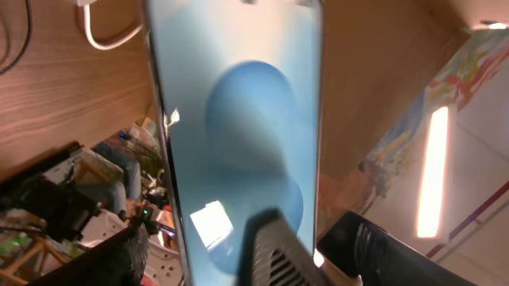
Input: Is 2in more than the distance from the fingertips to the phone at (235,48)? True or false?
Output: False
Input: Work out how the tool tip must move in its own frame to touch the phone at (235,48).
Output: Left: 0.2in; up: 2.4in; forward: 1.1in
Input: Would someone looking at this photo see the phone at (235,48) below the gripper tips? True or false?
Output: False
